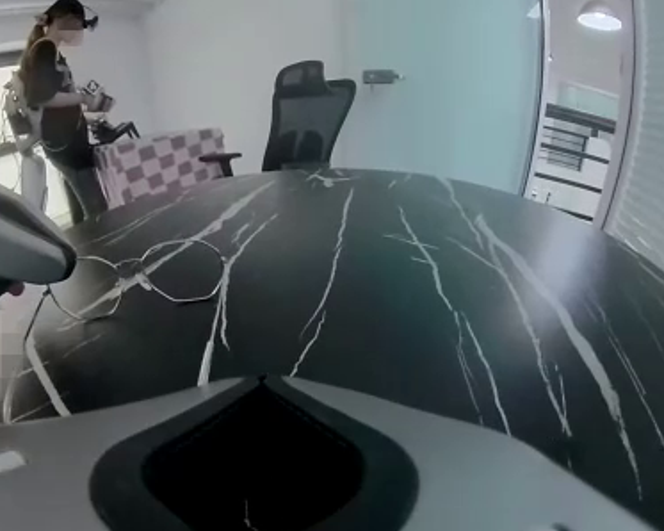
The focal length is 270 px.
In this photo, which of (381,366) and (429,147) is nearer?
(381,366)

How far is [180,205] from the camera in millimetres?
348

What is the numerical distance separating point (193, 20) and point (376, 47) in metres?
1.56

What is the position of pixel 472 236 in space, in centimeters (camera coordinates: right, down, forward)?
(15.6, -3.0, 29.1)

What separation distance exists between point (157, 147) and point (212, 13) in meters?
1.41

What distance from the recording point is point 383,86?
4.305 feet

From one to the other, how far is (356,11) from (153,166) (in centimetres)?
137.6

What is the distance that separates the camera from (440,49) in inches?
43.97

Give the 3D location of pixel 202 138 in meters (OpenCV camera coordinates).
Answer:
(-0.665, -0.679, 1.210)

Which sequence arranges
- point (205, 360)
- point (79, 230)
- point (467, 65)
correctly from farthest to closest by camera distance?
point (467, 65) > point (79, 230) > point (205, 360)

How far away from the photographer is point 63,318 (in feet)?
0.45

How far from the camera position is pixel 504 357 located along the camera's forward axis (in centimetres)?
15.3

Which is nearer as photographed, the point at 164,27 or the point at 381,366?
the point at 381,366

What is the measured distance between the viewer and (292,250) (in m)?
0.25

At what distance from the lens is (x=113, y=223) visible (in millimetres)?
284

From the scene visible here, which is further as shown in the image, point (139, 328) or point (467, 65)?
point (467, 65)

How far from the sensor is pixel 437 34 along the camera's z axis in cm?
108.5

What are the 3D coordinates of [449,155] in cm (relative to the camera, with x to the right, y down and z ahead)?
(64.7, -56.9, 137.3)

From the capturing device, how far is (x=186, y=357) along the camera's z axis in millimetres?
136

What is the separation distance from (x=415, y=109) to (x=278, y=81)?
0.75m

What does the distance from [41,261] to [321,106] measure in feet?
4.49

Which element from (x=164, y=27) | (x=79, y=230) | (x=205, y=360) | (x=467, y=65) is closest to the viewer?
(x=205, y=360)

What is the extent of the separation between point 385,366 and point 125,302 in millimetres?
187
